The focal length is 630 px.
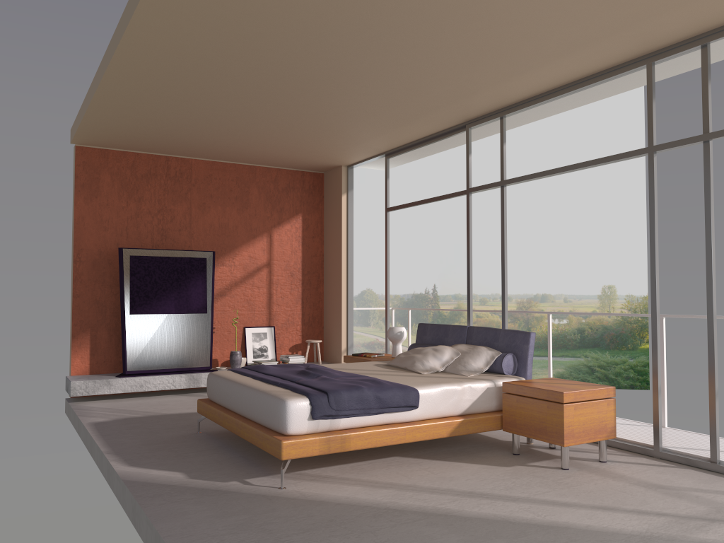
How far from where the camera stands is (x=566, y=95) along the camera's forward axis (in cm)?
574

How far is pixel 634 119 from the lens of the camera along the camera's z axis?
24686 mm

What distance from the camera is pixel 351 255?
9113mm

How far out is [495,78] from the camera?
5.49 m

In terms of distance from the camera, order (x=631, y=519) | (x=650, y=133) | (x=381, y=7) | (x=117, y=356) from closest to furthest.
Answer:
(x=631, y=519) → (x=381, y=7) → (x=650, y=133) → (x=117, y=356)

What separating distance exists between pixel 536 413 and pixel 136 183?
19.6 ft

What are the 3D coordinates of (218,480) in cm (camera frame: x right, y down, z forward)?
(-97, 141, 424)

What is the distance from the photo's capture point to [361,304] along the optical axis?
26.1 meters

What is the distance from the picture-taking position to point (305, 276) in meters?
9.40

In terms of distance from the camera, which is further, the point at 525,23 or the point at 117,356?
the point at 117,356

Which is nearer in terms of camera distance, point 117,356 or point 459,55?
point 459,55

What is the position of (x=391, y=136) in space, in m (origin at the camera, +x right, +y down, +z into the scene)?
(0.35, -1.61, 7.50)

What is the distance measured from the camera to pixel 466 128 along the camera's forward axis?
22.5 ft

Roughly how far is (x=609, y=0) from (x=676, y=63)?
1489 mm

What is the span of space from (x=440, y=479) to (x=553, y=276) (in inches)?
861

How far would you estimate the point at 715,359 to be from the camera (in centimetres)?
449

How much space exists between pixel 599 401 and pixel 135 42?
14.4ft

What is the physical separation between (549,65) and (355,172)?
2143cm

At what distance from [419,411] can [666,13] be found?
3262 millimetres

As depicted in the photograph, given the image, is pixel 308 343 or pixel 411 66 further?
pixel 308 343

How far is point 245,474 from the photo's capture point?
4.38 m

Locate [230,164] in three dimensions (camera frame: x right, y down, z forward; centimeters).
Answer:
(-187, -152, 887)

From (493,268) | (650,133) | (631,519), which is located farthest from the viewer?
(493,268)
